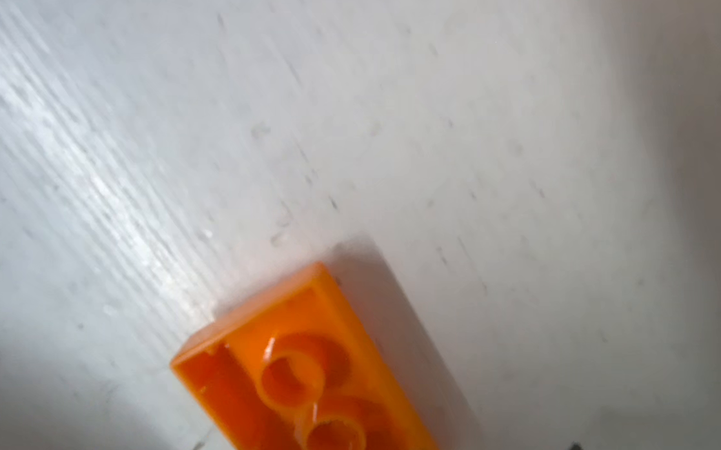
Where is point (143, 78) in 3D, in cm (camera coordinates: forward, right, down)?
(8.5, -3.9, -2.5)

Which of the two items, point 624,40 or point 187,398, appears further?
point 187,398

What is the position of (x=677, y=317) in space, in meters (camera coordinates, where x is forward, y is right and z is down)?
(0.093, 0.075, 0.020)

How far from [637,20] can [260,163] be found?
0.08 meters

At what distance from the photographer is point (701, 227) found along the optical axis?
88 mm

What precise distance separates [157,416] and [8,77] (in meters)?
0.07

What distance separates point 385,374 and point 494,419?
3.4 centimetres

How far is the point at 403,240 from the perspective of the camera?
0.300 feet

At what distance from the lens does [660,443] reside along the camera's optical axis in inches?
4.05

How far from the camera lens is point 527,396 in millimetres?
100

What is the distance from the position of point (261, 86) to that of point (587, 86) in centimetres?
6.3

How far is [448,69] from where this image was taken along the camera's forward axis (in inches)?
3.22

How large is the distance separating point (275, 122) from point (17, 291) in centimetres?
6.2

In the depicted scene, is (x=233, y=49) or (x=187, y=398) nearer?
(x=233, y=49)

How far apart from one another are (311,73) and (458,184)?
0.115ft

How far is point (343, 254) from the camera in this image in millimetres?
93

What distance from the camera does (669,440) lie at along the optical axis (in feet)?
0.34

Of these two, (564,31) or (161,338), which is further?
(161,338)

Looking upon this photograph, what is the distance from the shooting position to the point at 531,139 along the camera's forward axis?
0.278 feet

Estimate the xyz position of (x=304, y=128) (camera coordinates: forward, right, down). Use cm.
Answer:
(8.6, -1.0, -1.7)

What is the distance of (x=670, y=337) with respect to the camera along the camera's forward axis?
0.10 meters
